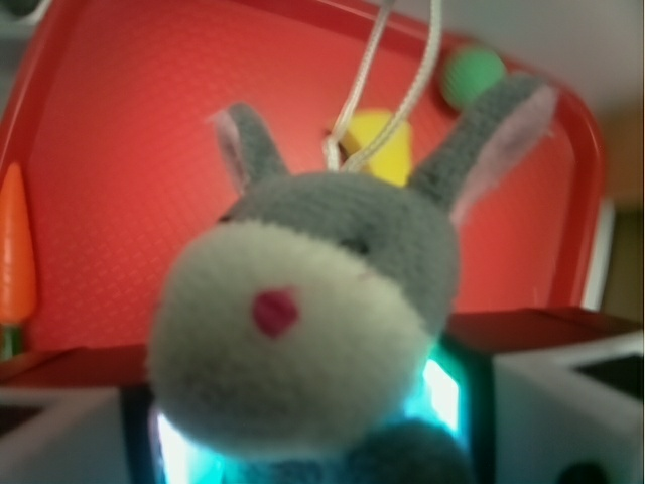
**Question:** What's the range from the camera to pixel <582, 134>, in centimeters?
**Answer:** about 24 cm

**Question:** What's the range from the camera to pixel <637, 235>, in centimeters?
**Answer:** about 24 cm

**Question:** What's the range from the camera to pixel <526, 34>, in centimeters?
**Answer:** about 20 cm

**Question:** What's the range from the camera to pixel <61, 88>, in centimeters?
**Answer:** about 19 cm

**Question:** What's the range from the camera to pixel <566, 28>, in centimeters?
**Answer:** about 18 cm

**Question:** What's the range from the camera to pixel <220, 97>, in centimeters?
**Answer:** about 21 cm

